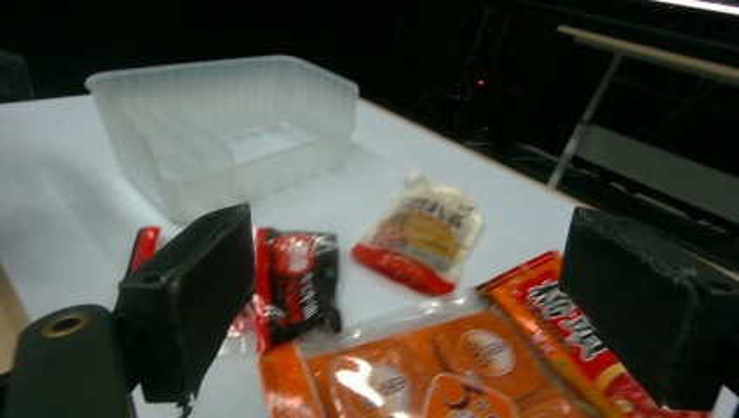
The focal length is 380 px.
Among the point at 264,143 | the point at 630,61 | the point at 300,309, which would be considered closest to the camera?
the point at 300,309

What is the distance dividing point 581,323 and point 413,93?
1506mm

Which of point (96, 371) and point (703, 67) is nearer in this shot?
point (96, 371)

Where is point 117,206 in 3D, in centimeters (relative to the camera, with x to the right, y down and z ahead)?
(-22.5, -0.2, 33.8)

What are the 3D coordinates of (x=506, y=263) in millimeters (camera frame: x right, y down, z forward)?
(131, 53, 361)

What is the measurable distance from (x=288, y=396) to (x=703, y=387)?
0.661 ft

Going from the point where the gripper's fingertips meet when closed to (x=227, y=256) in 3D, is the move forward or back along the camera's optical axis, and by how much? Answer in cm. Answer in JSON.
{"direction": "back", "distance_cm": 3.4}

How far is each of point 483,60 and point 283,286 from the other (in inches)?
79.98

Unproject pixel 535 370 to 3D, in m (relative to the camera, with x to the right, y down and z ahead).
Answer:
(0.108, 0.104, 0.243)

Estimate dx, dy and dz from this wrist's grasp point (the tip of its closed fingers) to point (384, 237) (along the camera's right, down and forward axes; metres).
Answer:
(0.005, 0.020, 0.230)

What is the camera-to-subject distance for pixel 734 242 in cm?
171.5

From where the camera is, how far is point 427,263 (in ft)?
1.04

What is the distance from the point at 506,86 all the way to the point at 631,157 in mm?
756

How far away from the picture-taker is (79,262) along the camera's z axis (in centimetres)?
28.2

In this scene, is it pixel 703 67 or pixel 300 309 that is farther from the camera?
pixel 703 67

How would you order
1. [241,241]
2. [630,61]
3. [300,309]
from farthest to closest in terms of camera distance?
[630,61]
[300,309]
[241,241]

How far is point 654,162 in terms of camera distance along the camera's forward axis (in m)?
1.49

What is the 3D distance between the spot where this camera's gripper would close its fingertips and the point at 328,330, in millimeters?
163

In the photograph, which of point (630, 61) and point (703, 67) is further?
point (630, 61)

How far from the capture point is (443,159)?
52.3cm

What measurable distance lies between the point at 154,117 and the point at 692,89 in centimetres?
188.8

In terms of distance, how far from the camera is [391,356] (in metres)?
0.24

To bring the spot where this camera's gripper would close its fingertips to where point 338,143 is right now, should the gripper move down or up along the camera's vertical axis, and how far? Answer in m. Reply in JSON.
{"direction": "up", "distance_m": 0.079}

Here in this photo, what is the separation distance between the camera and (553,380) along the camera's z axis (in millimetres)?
242

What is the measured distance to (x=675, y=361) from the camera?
63 millimetres

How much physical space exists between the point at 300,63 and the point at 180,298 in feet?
1.50

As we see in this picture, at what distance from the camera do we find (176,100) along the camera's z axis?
1.331 ft
